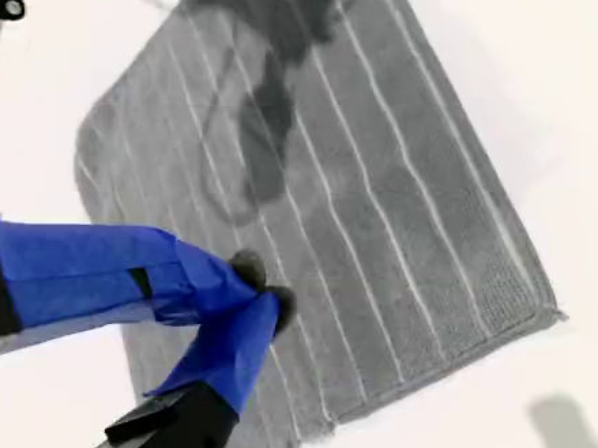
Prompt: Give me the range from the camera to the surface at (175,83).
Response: about 419 mm

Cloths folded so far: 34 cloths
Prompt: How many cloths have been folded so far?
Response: So far, 34 cloths have been folded.

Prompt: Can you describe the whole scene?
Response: A striped grey cloth lies on a white surface, with a blue gripper with dark tips reaching over it from the left. Shadows fall across the cloth and the surface around it.

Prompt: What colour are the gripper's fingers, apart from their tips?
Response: The gripper's fingers are blue.

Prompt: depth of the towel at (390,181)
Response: about 291 mm

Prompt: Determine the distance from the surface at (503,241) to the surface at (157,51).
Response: about 289 mm

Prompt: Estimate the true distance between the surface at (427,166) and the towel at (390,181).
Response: about 20 mm

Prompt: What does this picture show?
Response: The picture shows a blue two-fingered gripper over a grey cloth with pale stripes on a white surface.

